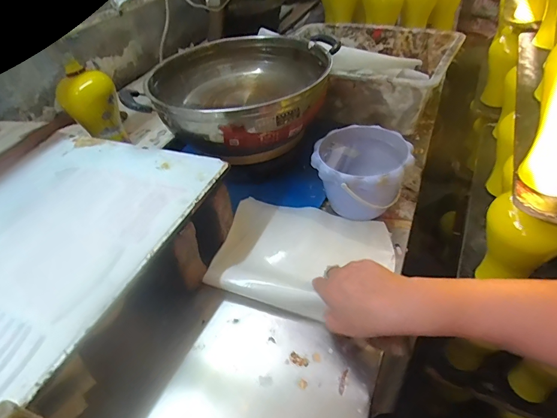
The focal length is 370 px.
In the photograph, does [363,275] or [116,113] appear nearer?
[363,275]

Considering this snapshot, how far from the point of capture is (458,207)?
43.76 inches

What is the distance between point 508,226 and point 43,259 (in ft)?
1.995

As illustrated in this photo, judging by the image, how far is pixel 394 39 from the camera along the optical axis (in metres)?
0.977

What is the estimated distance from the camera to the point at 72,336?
1.248 feet

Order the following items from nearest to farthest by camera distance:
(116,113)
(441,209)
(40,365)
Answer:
1. (40,365)
2. (116,113)
3. (441,209)

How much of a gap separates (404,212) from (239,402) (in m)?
0.568

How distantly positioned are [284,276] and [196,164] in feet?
0.711

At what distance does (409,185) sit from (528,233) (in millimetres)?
242

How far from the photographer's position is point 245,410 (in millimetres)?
845

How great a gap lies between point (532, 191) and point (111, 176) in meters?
0.576

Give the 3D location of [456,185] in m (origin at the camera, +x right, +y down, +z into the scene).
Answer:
(0.553, -0.072, 1.153)

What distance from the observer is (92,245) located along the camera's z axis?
47.1cm

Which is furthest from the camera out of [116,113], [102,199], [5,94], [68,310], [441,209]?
[441,209]

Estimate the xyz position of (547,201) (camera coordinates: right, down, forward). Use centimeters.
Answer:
(30.3, -0.8, 42.0)

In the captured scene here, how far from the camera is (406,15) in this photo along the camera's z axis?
49.47 inches

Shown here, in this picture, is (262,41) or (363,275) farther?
(262,41)

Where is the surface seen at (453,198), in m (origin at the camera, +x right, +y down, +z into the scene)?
(0.530, -0.032, 1.123)

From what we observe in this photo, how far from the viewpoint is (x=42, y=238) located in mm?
494

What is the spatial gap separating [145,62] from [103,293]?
3.439 ft

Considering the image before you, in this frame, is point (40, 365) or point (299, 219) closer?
point (40, 365)

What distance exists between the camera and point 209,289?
0.560 meters

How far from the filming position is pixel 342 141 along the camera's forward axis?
668mm
